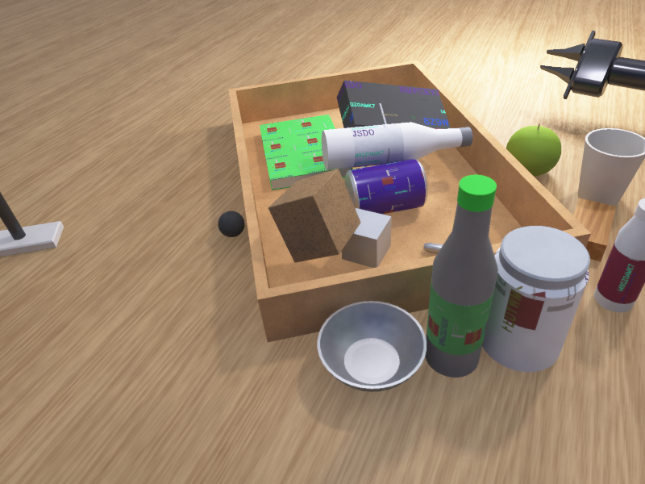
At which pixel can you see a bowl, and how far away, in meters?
(372, 345), 0.571 meters

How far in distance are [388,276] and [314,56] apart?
92.3 cm

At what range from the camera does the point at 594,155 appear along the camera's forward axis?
2.267 ft

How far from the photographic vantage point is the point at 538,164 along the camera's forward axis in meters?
0.770

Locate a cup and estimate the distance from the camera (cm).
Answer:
(607, 168), 68.8 cm

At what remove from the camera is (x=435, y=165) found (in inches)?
33.66

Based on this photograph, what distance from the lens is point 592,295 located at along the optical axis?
0.609 metres

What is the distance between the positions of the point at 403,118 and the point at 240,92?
1.226ft

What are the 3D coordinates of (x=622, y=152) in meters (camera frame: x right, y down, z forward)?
(0.446, -0.134, 0.732)

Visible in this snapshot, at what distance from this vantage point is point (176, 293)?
0.667m

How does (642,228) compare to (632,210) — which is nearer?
(642,228)

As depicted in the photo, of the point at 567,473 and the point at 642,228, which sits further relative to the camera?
the point at 642,228

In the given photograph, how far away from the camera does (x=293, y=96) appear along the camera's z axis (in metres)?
1.020

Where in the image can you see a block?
(369,239)

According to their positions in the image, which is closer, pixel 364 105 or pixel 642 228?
pixel 642 228

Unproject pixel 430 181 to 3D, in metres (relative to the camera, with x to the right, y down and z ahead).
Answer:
(0.179, -0.102, 0.821)

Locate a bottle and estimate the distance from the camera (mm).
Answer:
(463,283), 446 mm

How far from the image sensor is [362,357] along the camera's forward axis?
1.836ft

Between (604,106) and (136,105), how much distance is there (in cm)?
101.4

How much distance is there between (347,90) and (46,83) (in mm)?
954

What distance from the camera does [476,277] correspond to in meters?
0.443
